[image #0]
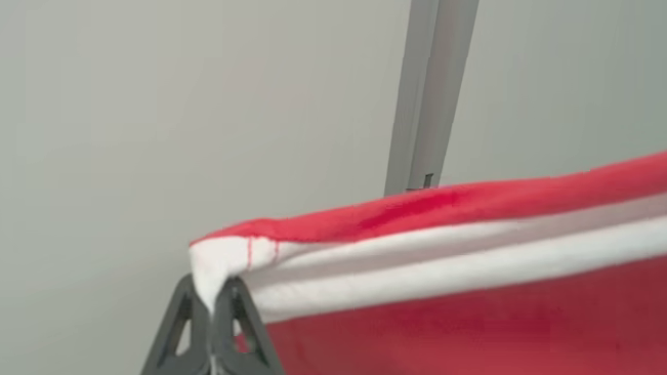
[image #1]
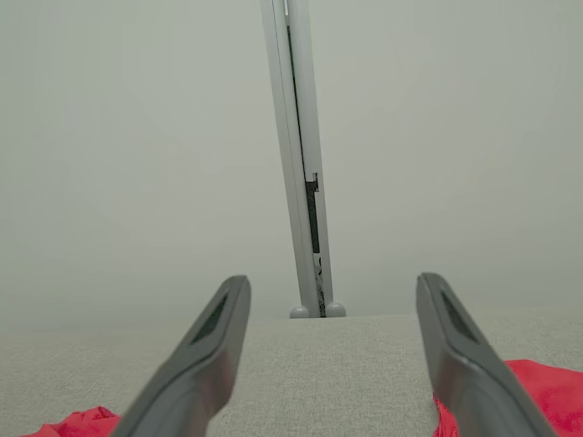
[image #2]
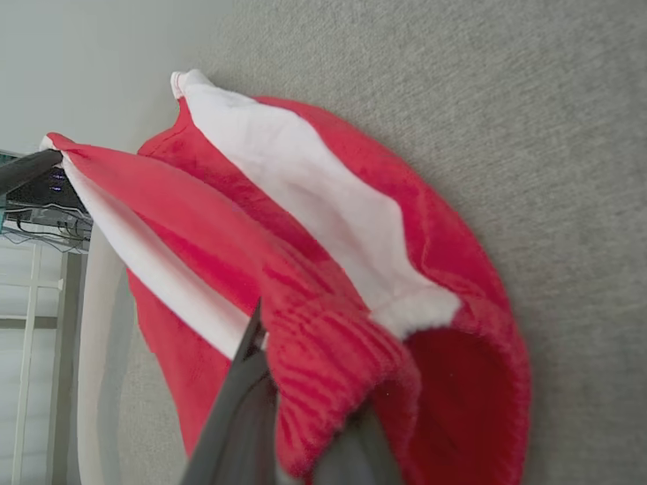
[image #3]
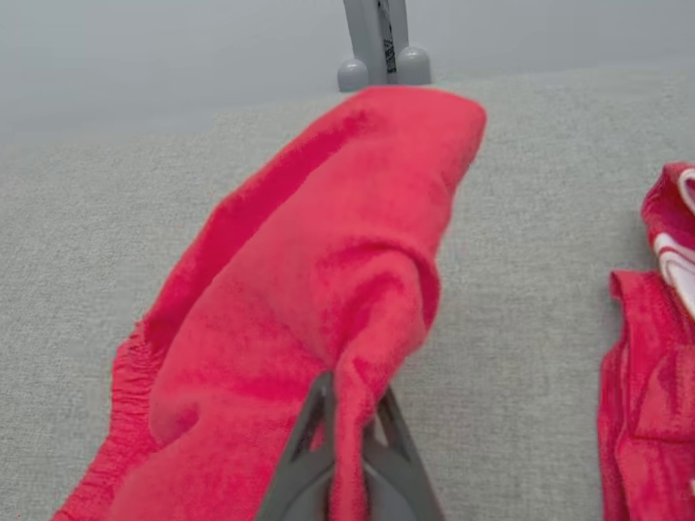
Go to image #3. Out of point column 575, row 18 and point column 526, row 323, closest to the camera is point column 526, row 323.
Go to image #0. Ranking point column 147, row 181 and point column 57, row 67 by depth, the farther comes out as point column 147, row 181.
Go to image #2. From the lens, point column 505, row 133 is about 147 mm away.
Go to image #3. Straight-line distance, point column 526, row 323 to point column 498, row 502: 76 mm.
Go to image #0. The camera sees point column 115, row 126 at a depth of 338 mm.
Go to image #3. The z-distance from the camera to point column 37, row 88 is 688 mm.
